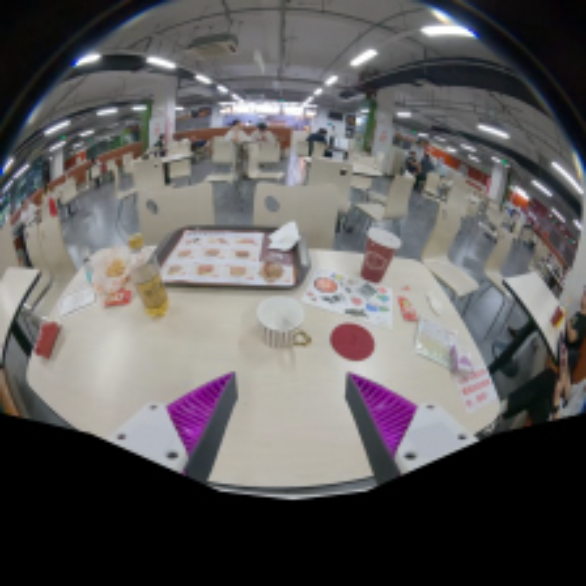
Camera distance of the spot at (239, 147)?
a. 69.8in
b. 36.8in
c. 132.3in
c

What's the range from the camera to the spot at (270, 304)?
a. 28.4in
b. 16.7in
b

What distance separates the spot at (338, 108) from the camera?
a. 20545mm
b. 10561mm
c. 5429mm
c

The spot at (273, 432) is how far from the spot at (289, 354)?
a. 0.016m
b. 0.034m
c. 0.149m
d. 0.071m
c

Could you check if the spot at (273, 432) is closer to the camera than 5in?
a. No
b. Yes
a

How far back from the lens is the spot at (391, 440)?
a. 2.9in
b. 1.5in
a

